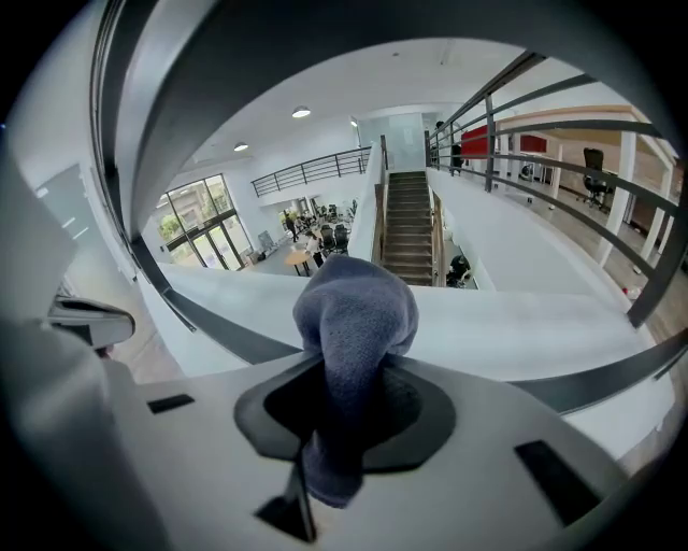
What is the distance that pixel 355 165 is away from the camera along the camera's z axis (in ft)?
17.094

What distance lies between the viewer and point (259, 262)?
748.1 cm

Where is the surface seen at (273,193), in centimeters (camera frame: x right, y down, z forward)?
(-337.9, -369.3, 681.8)

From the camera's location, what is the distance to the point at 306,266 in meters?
5.621

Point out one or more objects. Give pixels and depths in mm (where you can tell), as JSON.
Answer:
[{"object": "staircase", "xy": [409, 226], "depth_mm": 4032}, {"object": "blue-grey fleece cloth", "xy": [355, 312]}]

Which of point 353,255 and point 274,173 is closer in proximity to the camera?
point 353,255

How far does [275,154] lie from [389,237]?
239.59 inches

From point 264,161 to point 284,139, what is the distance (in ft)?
4.844

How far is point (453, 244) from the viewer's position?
5.784 m

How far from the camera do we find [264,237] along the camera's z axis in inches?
312.53

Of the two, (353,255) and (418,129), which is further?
(418,129)

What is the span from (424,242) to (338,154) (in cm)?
430.5

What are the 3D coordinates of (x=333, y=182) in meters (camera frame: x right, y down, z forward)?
(-0.461, -3.426, 5.748)

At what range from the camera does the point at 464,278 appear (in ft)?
13.401

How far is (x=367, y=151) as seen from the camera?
484.9 centimetres

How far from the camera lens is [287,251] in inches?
312.17

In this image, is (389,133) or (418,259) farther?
(389,133)

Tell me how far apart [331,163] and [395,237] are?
3.887 meters
